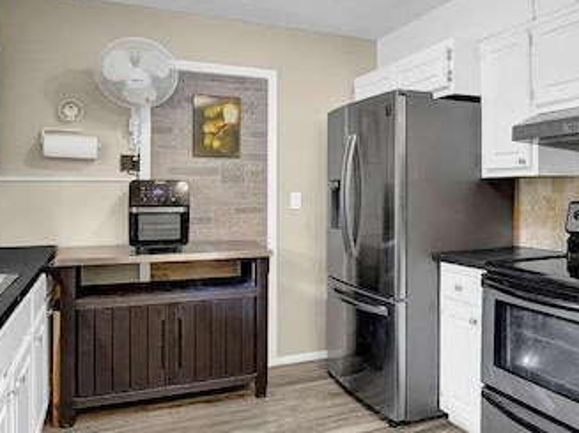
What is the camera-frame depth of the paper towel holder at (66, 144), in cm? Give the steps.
Edges: (39, 142), (100, 146)
Physical size parallel to the image plane: about 35.2 cm
Size in pixels = sqrt((100 - 39)^2 + (146 - 142)^2) = 61 px
Focal length: about 540 px
Depth = focal length * physical size / size in pixels = 540 * 35.2 / 61 = 311.6 cm
